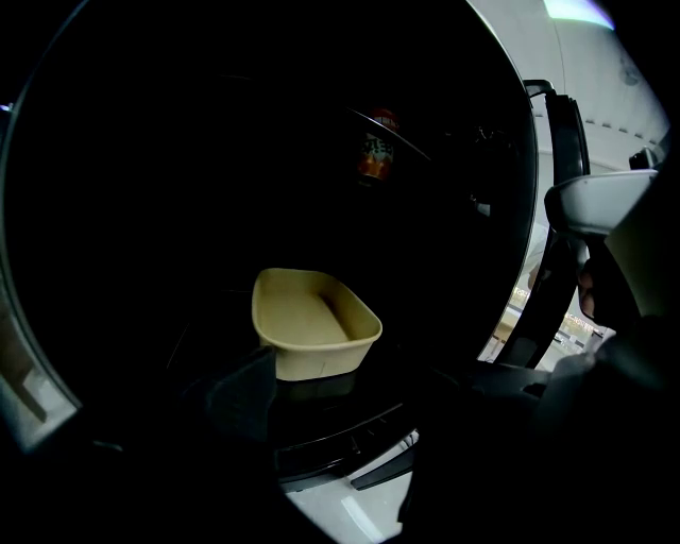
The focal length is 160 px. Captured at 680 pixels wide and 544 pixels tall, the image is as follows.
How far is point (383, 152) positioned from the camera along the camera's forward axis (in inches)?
7.44

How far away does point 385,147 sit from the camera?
18.7cm

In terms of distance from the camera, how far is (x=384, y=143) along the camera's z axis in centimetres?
18.4

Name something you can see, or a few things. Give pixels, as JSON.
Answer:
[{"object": "dark shelf", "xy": [340, 435]}]

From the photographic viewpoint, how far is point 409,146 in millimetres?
104
